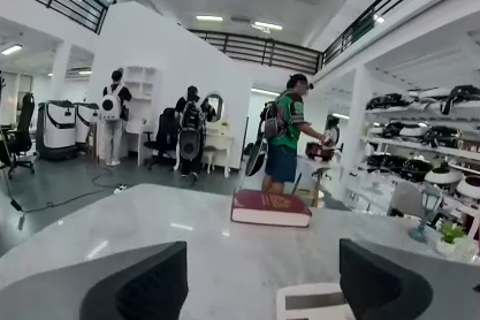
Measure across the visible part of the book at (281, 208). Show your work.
True size ≈ 22.1 cm
Opposite edges: (232, 204), (310, 211)
Size in pixels = √((310 − 232)² + (211 − 204)²) = 78 px
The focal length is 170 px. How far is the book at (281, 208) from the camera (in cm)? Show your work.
Depth = focal length × true size ÷ size in pixels = 170 × 22.1 ÷ 78 = 48.2 cm
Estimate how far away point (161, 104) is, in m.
3.103
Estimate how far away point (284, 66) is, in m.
4.744
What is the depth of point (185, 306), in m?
0.184
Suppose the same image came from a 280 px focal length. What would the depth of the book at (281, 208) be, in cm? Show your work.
Depth = focal length × true size ÷ size in pixels = 280 × 22.1 ÷ 78 = 79.3 cm
